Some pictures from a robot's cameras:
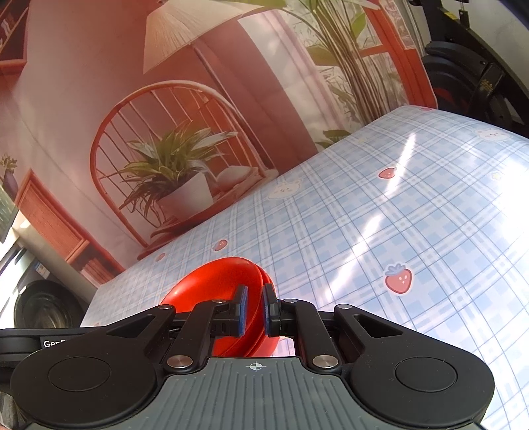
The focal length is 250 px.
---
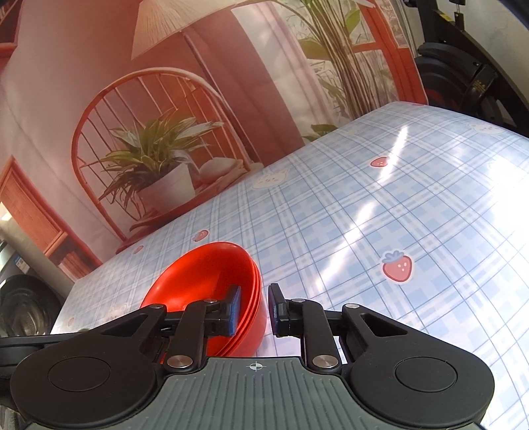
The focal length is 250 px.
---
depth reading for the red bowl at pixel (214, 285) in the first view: 21.2 centimeters
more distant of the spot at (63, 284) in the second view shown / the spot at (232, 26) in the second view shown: The spot at (63, 284) in the second view shown
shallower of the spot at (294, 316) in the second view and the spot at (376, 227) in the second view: The spot at (294, 316) in the second view
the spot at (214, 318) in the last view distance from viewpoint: 8.7 centimeters
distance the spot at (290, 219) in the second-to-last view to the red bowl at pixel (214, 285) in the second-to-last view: 15.9 centimeters
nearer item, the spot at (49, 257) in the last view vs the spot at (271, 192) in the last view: The spot at (271, 192) in the last view
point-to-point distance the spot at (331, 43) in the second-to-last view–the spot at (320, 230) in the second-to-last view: 43.0 centimeters
